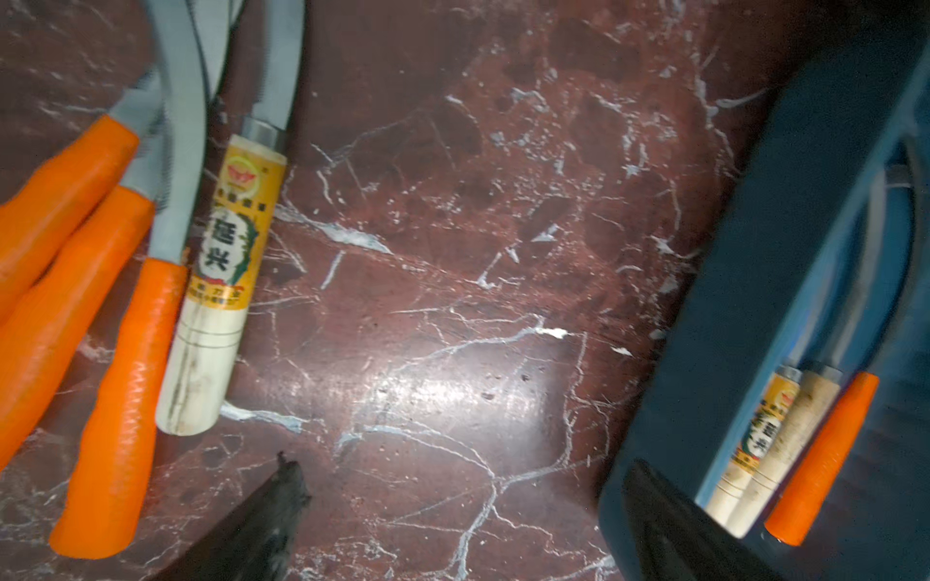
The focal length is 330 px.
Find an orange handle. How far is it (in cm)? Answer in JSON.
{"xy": [111, 140], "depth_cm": 13.0}
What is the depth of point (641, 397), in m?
0.228
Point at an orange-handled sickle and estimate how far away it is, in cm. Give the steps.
Location: (95, 529)
Opposite edges: (84, 558), (178, 265)
Span in the image = sqrt((178 - 84)^2 + (558 - 265)^2) = 308 px
True span: about 13.6 cm
Depth = focal length * true span / span in the image = 330 * 13.6 / 308 = 14.6 cm
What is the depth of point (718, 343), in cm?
16.8
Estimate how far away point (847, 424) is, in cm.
26.1
